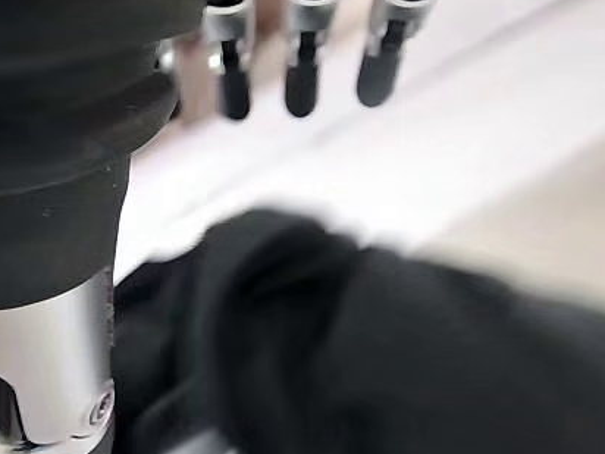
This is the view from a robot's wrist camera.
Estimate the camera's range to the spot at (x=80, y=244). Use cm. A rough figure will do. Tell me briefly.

Looking through the camera, the spot at (x=80, y=244) is about 7 cm away.

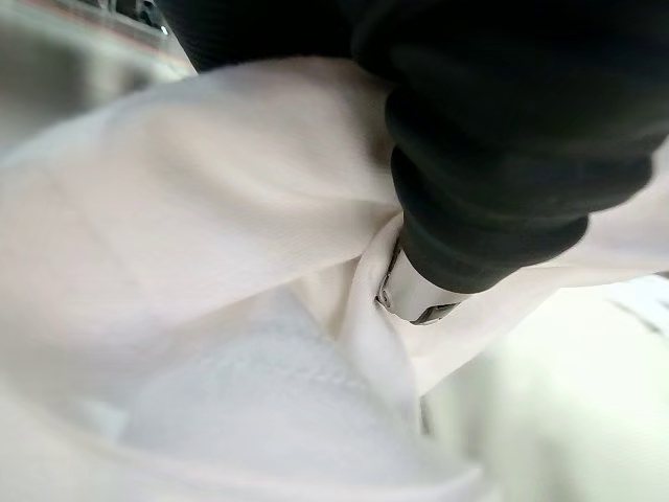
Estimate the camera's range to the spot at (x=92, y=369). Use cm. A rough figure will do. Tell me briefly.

Looking through the camera, the spot at (x=92, y=369) is about 10 cm away.

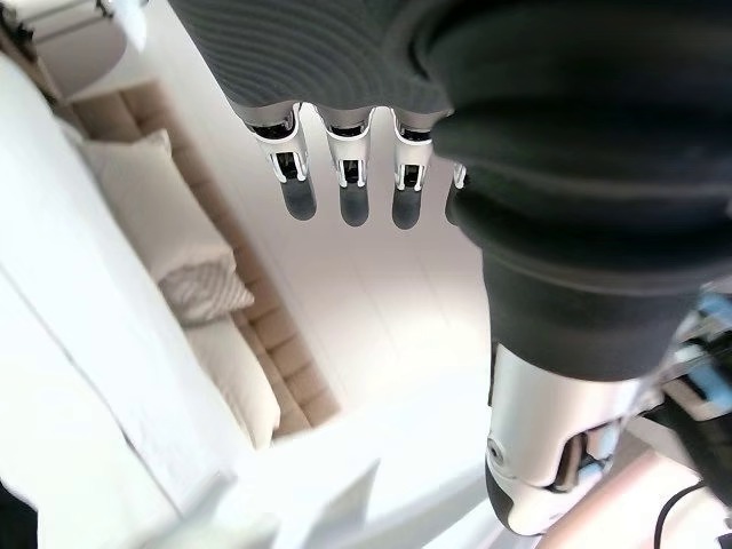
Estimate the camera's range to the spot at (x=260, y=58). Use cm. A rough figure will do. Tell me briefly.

Looking through the camera, the spot at (x=260, y=58) is about 7 cm away.

